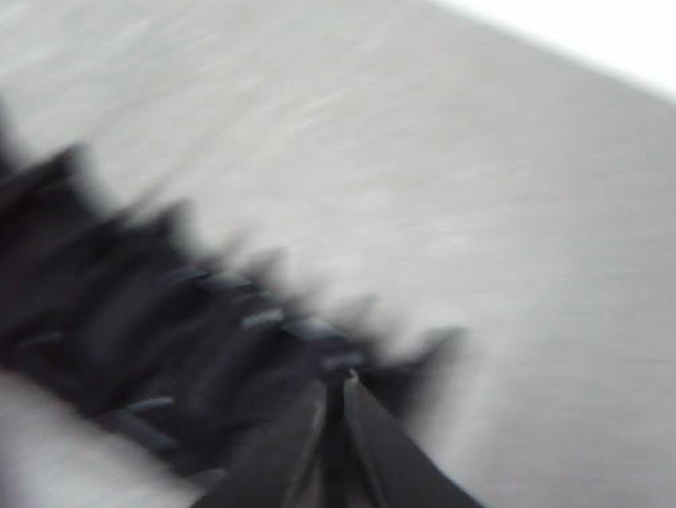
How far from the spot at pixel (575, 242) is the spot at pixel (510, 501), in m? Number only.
0.220
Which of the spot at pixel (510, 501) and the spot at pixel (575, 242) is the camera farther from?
spot at pixel (575, 242)
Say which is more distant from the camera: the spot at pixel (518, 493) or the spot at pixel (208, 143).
spot at pixel (208, 143)
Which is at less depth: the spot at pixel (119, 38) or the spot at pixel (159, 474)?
spot at pixel (159, 474)
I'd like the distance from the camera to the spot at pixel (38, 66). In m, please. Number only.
0.509
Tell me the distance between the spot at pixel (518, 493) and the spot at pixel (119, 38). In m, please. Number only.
0.488
